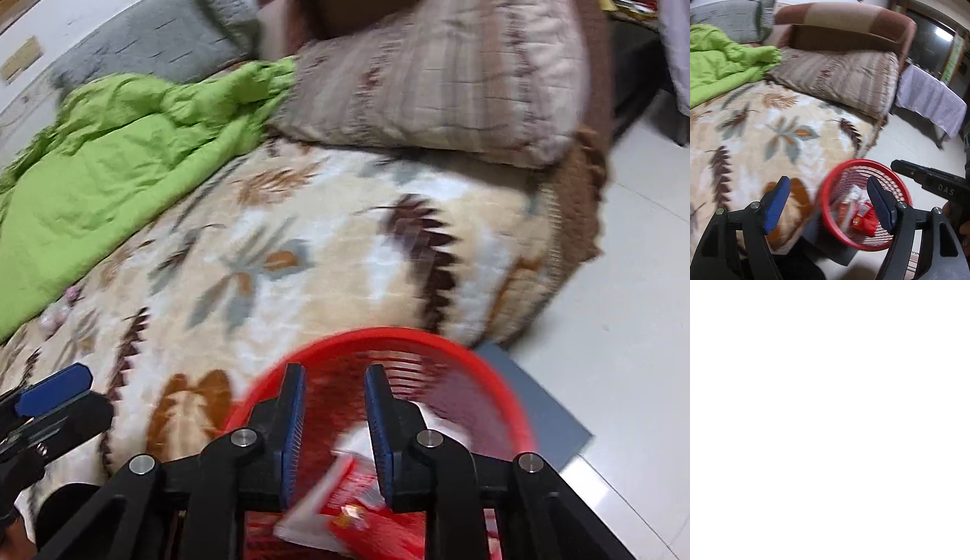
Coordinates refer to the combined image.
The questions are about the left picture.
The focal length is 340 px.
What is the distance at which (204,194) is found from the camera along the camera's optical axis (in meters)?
0.604

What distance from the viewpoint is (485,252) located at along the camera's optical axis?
30.0 cm

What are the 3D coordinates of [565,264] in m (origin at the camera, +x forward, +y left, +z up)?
(0.388, -0.302, 0.022)

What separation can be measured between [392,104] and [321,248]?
0.214 metres

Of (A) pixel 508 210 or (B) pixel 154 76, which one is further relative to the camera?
(B) pixel 154 76

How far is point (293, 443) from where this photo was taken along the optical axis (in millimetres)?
82

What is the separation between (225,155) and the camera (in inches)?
26.17

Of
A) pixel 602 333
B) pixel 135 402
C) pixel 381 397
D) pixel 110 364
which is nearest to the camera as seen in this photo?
pixel 381 397

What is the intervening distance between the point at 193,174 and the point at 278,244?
1.342 ft

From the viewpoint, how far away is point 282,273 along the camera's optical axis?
0.335 metres

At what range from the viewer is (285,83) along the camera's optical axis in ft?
2.048

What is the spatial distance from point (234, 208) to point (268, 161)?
13.6 centimetres

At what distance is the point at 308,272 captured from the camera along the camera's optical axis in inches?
12.69

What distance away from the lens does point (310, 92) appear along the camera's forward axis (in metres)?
0.570

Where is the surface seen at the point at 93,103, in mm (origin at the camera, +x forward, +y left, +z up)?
(626, 674, 488)

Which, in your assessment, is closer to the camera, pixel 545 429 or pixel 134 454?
pixel 134 454

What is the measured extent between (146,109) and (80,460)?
80.8cm
